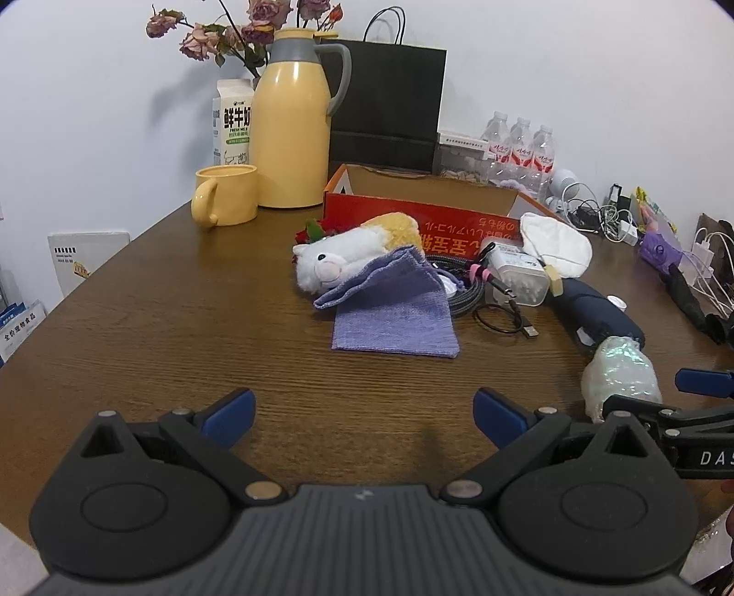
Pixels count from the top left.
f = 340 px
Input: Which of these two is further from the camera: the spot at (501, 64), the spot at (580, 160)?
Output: The spot at (580, 160)
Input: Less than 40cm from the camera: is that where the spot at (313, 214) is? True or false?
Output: False
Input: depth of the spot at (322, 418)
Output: ~19.9cm
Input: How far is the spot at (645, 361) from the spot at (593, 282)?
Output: ~30.0cm
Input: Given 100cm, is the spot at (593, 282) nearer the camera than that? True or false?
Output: True
